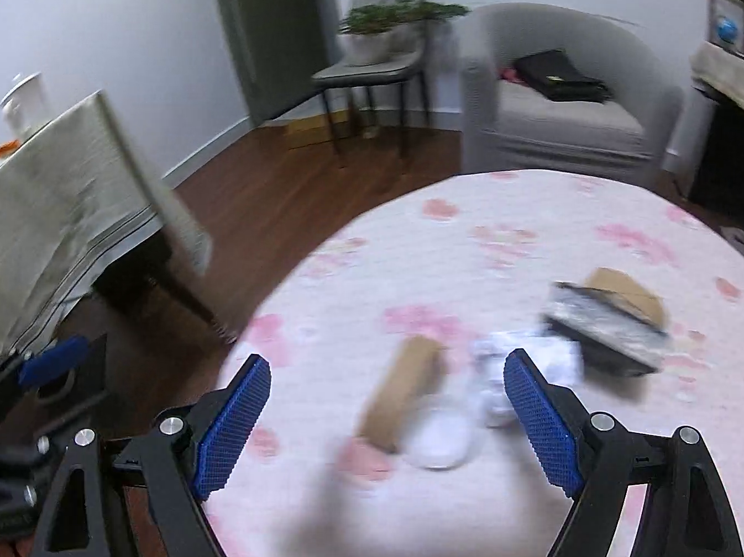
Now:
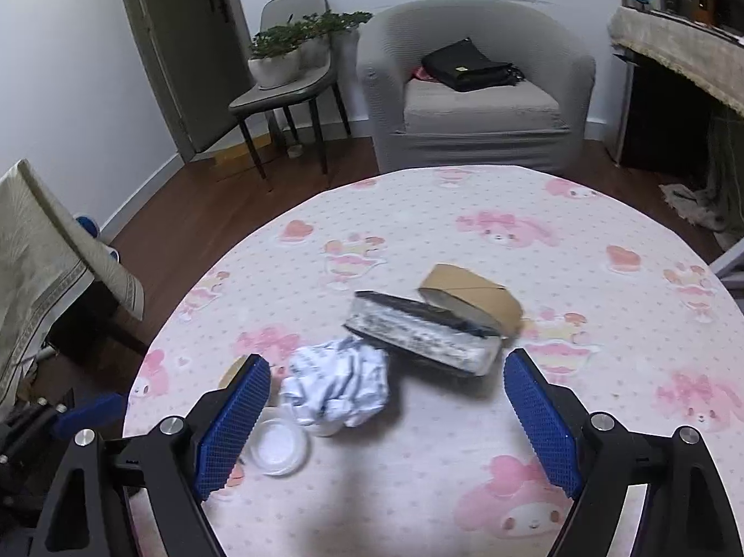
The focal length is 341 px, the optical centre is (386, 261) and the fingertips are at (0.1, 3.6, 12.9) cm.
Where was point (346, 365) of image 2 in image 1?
[552, 353]
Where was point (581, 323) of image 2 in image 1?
[700, 341]
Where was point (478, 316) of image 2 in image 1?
[649, 321]
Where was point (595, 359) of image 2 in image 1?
[710, 374]
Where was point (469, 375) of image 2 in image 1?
[643, 373]
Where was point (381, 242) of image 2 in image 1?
[531, 237]
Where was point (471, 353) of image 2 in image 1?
[658, 351]
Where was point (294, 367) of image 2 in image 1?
[493, 352]
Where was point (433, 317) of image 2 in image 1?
[627, 315]
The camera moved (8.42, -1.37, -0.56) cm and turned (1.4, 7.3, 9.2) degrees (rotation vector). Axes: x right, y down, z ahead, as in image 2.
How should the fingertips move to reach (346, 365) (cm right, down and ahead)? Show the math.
Match in image 1: (552, 353)
Lens distortion: too large to triangulate
Depth ~ 15.5 cm
Right of the camera ~ -1.9 cm
Down from the camera ~ 4.9 cm
From the fingertips = (right, down, depth) - fingertips = (-1.9, 4.9, 15.5) - (0.1, 3.6, 12.9) = (-2.0, 1.3, 2.6) cm
Between the fingers? no
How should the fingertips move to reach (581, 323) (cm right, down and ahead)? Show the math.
Match in image 1: (700, 341)
Lens distortion: too large to triangulate
Depth ~ 19.1 cm
Right of the camera ~ 12.6 cm
Down from the camera ~ 4.0 cm
From the fingertips = (right, down, depth) - fingertips = (12.6, 4.0, 19.1) - (0.1, 3.6, 12.9) = (12.5, 0.4, 6.2) cm
Between the fingers? no
